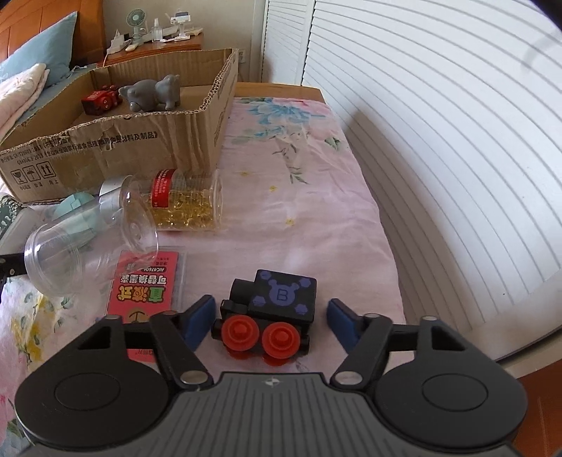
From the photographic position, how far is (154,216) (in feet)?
0.558

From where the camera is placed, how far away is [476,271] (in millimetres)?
241

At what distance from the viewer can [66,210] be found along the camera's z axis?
0.173 meters

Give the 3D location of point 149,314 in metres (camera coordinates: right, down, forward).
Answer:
(-0.076, 0.045, 0.143)

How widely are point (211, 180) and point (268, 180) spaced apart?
5.5 cm

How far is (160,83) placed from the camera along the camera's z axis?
252mm

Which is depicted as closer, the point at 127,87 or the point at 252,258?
the point at 252,258

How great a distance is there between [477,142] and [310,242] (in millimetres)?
232

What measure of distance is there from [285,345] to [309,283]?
0.035 m

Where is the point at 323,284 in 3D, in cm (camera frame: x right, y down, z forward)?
(3.4, 2.9, 17.2)

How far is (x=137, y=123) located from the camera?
0.509ft

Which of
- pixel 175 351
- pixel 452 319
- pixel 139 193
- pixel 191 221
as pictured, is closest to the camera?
pixel 175 351

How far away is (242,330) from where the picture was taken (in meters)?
0.119

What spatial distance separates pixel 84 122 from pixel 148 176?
0.222 m

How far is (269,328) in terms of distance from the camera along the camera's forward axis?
11.7 centimetres

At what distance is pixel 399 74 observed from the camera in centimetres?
30.6

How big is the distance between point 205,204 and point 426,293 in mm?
332

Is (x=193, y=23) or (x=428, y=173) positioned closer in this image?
(x=428, y=173)

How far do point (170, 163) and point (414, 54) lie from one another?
353mm

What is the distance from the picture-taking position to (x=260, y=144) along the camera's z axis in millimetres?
268

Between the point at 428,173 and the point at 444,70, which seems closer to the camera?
the point at 444,70

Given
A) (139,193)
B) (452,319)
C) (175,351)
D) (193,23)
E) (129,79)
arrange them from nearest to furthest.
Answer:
(175,351), (139,193), (452,319), (129,79), (193,23)

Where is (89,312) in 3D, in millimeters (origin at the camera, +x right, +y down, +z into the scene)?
(-130, 51, 148)
